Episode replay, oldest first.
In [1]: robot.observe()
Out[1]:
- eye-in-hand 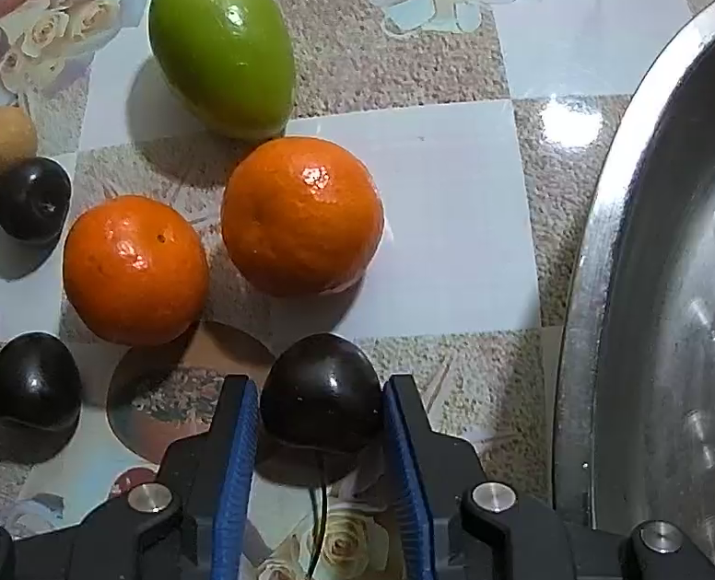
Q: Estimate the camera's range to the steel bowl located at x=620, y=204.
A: 103 mm
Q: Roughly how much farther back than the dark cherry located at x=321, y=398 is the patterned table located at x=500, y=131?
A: 25 mm
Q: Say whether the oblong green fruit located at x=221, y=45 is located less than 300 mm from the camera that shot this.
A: Yes
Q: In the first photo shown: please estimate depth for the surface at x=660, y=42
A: 140 mm
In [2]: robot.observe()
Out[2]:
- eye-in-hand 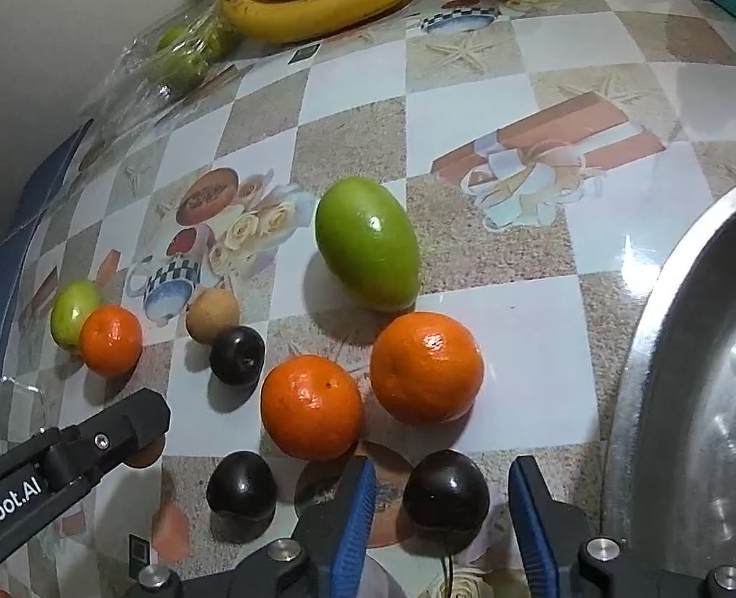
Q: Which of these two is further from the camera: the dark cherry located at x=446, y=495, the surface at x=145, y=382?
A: The surface at x=145, y=382
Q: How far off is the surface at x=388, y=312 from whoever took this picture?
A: 174 mm
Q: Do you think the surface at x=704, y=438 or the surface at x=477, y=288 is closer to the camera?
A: The surface at x=704, y=438
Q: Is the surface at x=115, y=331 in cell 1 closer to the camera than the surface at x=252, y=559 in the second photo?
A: No
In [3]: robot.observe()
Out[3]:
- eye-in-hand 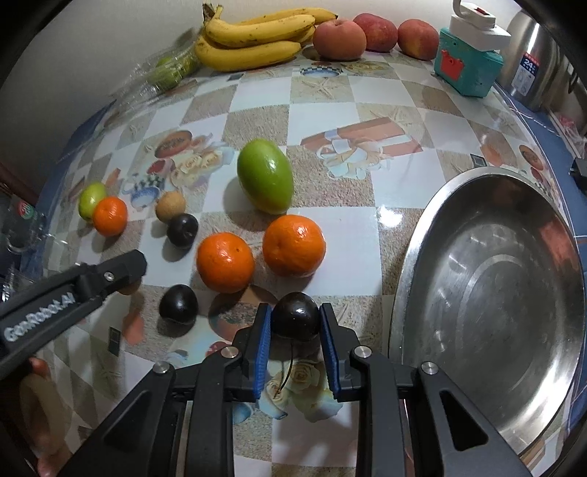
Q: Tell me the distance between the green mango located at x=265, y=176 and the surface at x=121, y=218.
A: 153 mm
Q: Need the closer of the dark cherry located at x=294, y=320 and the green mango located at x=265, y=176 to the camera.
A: The dark cherry
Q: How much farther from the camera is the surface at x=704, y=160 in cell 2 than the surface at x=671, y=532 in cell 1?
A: 70 mm
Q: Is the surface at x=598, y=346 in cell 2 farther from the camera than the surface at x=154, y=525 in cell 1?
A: Yes
